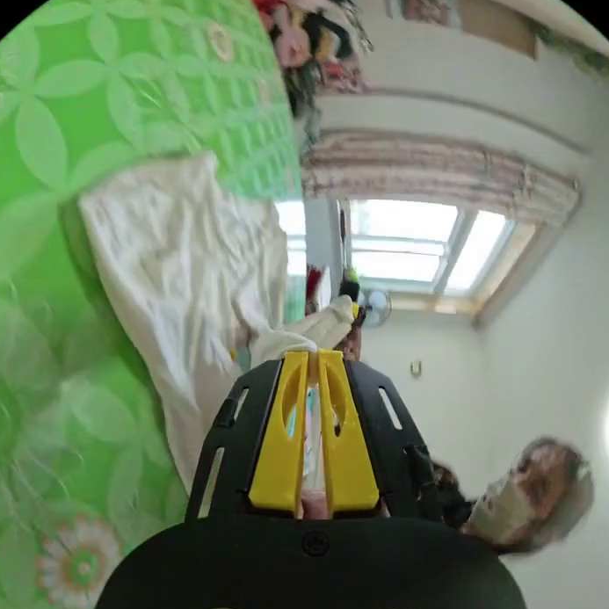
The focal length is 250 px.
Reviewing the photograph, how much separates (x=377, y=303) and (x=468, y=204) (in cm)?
133.3

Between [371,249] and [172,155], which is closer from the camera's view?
[172,155]

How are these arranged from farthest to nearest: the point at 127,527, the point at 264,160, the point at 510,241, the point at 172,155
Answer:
the point at 510,241 > the point at 264,160 > the point at 172,155 > the point at 127,527

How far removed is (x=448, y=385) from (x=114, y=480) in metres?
3.410

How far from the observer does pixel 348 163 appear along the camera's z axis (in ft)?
5.147

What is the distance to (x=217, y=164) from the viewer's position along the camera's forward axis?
0.922 feet

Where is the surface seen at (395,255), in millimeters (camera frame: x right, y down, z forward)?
(1076, -613, 2832)

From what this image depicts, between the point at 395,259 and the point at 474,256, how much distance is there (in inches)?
38.61

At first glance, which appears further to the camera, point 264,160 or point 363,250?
point 363,250

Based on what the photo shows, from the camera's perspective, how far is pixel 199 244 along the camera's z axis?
0.247 metres

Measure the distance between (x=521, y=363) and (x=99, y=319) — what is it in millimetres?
3218

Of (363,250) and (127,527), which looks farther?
(363,250)

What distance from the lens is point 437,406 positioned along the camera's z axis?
2.623 metres

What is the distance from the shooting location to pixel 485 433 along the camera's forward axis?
7.486ft

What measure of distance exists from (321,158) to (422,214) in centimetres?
137.8

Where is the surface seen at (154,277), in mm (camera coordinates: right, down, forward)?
(-123, -27, 184)

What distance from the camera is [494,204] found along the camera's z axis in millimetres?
1589

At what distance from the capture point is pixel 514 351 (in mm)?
2196

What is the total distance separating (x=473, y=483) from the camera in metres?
1.994

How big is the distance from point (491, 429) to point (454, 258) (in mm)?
2178

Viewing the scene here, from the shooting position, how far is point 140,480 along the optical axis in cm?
14.3

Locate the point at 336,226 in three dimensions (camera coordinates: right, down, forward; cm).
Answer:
(29.2, -73.9, 228.1)

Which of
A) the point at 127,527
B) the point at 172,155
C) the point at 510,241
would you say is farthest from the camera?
the point at 510,241
